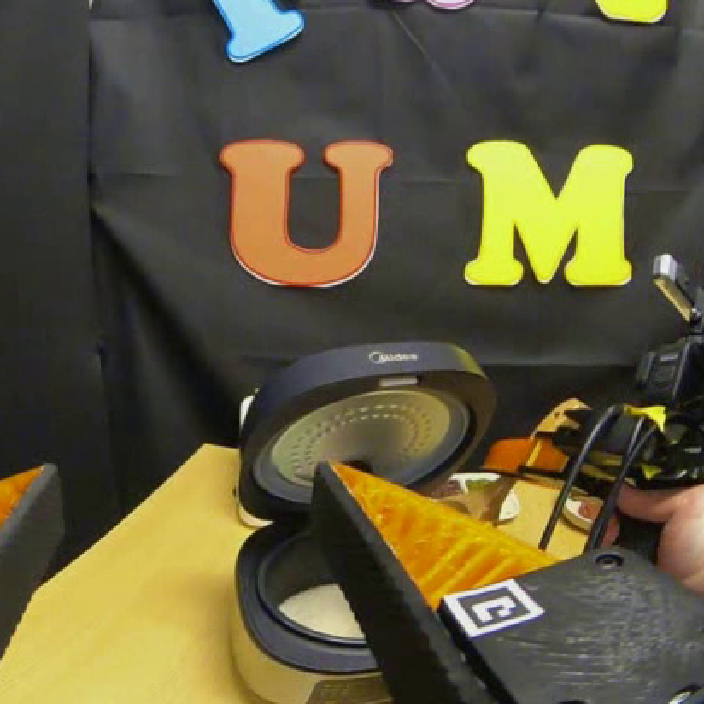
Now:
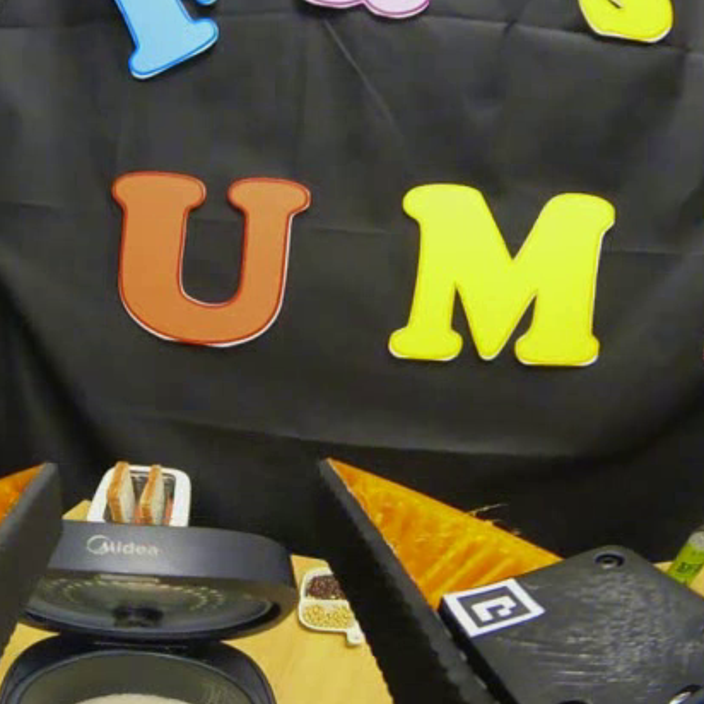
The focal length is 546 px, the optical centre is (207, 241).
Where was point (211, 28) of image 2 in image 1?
[296, 19]
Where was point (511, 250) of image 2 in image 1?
[555, 192]
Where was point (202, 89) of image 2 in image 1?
[292, 70]
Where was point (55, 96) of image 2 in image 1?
[159, 79]
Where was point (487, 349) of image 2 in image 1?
[543, 274]
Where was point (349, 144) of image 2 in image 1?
[419, 111]
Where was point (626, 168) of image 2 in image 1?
[639, 123]
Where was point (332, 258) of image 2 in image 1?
[414, 205]
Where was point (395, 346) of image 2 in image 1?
[470, 275]
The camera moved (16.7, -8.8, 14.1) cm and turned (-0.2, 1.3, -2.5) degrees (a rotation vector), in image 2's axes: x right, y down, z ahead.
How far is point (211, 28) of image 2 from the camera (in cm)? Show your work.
Same point in image 1: (296, 19)
Lens distortion: too large to triangulate
Depth: about 83.5 cm
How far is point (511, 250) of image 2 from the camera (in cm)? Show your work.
Same point in image 1: (555, 192)
Lens distortion: too large to triangulate
Depth: about 70.4 cm
